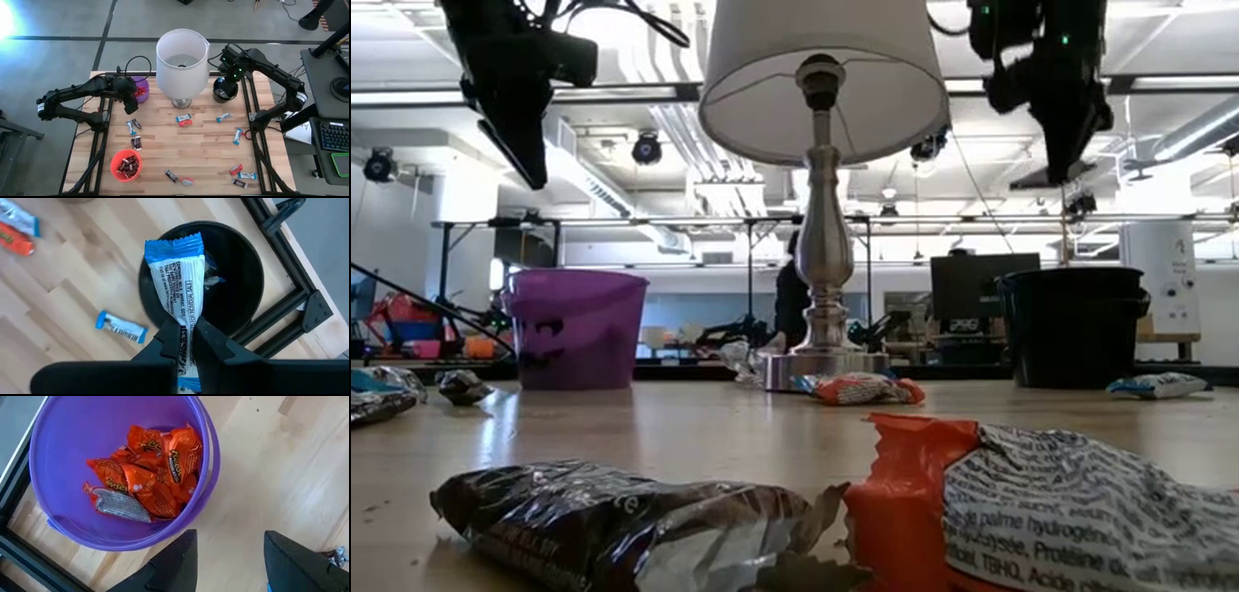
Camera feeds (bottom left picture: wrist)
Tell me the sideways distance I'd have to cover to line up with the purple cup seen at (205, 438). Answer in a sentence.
To line the gripper up with the purple cup seen at (205, 438), it needs to move 12 millimeters left.
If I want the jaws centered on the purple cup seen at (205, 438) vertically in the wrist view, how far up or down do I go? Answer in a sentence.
In the wrist view, the vertical jog that puts the tool tip in line with the purple cup seen at (205, 438) is 31 millimeters up.
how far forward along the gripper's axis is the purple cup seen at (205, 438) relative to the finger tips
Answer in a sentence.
Moving straight along its axis, the tool tip reaches the level of the purple cup seen at (205, 438) after 88 millimeters.
